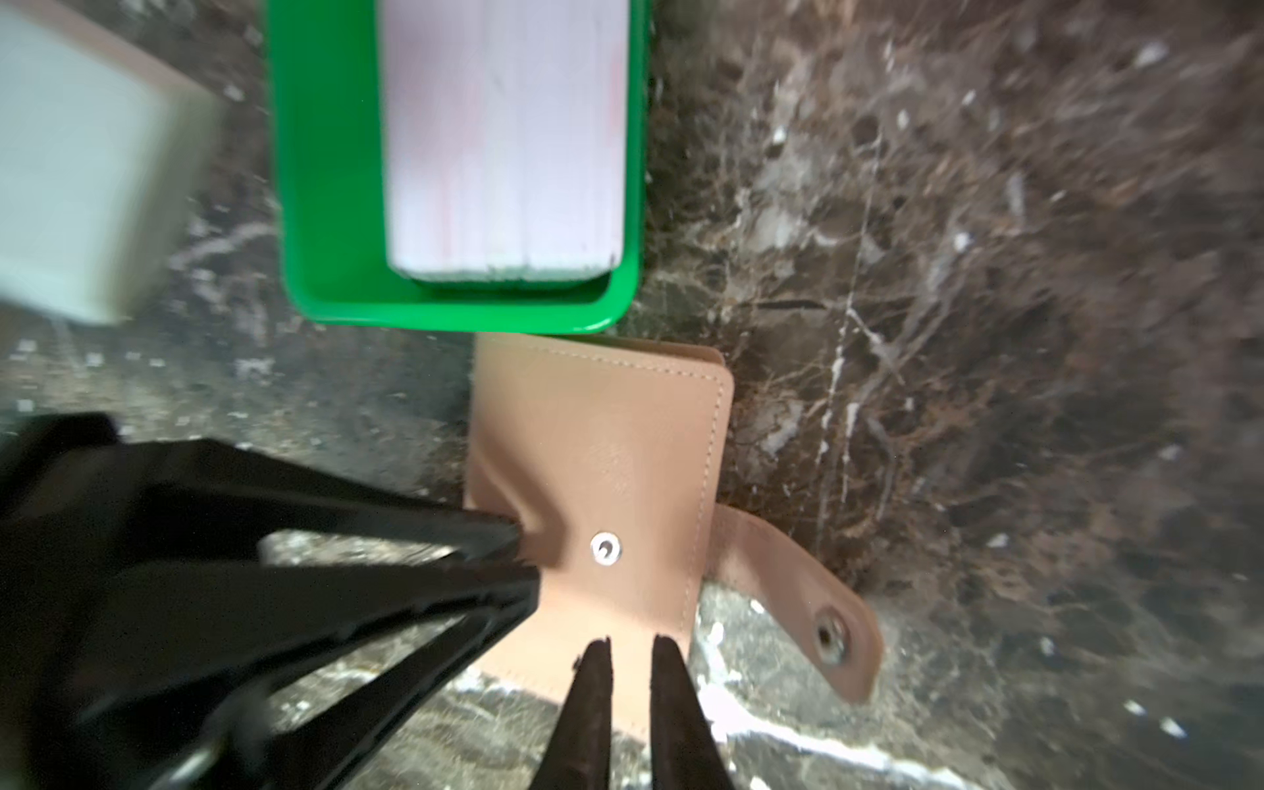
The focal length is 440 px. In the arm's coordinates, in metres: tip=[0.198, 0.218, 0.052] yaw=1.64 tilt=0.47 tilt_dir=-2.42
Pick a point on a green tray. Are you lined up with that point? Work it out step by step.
Green tray: pixel (328, 205)
Where the gripper would land: (661, 589)
Offset right in the picture ~ -0.083 m
Offset up in the picture ~ 0.096 m
Picture right, in the arm's axes = (cos(yaw), sin(yaw)) = (cos(1.64), sin(1.64)) = (-0.069, 0.998)
Picture up, in the arm's axes = (-sin(yaw), cos(yaw)) = (-0.998, -0.069)
Move = offset right * picture right + offset up * picture up = -0.083 * (-0.069, 0.998) + 0.096 * (-0.998, -0.069) = (-0.090, -0.089) m
Goal = tip + move = (0.198, 0.218) + (-0.090, -0.089) = (0.108, 0.129) m
Length of the move = sqrt((-0.090)**2 + (-0.089)**2) = 0.127 m
Lined up (within 0.02 m)? 0.127 >= 0.02, so no
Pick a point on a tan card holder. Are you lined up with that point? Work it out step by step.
Tan card holder: pixel (616, 423)
Where the gripper would land: (661, 589)
Offset right in the picture ~ -0.013 m
Offset up in the picture ~ 0.043 m
Picture right, in the arm's axes = (cos(yaw), sin(yaw)) = (cos(1.64), sin(1.64)) = (-0.069, 0.998)
Picture up, in the arm's axes = (-sin(yaw), cos(yaw)) = (-0.998, -0.069)
Move = offset right * picture right + offset up * picture up = -0.013 * (-0.069, 0.998) + 0.043 * (-0.998, -0.069) = (-0.042, -0.016) m
Goal = tip + move = (0.198, 0.218) + (-0.042, -0.016) = (0.156, 0.202) m
Length of the move = sqrt((-0.042)**2 + (-0.016)**2) = 0.045 m
Lined up (within 0.02 m)? 0.045 >= 0.02, so no
